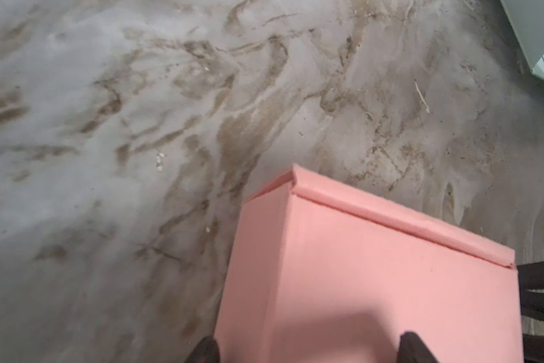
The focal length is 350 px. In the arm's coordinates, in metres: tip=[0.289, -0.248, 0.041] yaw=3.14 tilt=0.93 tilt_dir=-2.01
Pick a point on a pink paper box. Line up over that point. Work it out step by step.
Pink paper box: pixel (346, 270)
Where the gripper would land: (305, 362)
Gap right in the image ≈ 0.008 m
Gap up in the image ≈ 0.022 m
Image right, in the arm's axes = (cos(yaw), sin(yaw)) = (cos(3.14), sin(3.14)) = (-1.000, 0.002)
Image up, in the arm's axes = (-sin(yaw), cos(yaw)) = (-0.002, -1.000)
Move = gap right * image right + gap up * image up = 0.008 * (-1.000, 0.002) + 0.022 * (-0.002, -1.000) = (-0.008, -0.022) m
New position = tip + move = (0.289, -0.248) + (-0.008, -0.022) = (0.281, -0.270) m
Length of the move = sqrt((-0.008)^2 + (-0.022)^2) = 0.023 m
Lined up before the move (within 0.02 m)? 0.023 >= 0.02, so no
